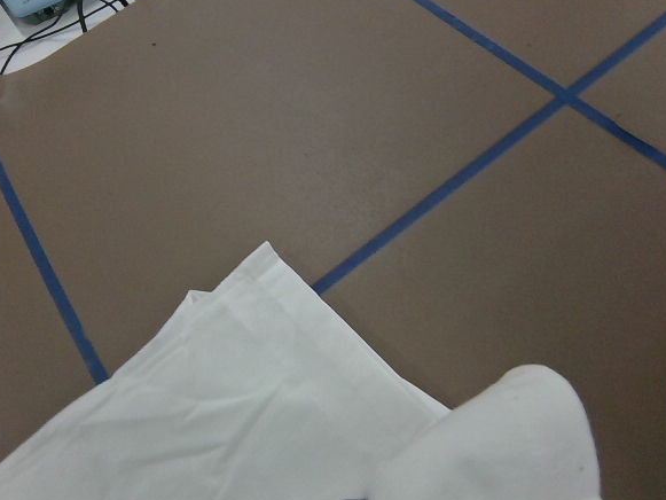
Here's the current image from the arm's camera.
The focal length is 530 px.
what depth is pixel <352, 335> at Its depth is about 34.3 centimeters.
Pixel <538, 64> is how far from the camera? I'd estimate 42.0 centimeters.
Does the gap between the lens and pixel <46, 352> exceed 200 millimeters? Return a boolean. true
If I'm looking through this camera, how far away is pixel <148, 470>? 32.5 centimeters.
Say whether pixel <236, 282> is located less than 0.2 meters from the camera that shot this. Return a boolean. false
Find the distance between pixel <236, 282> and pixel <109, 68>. Roughly 29.0 centimeters in a straight line.
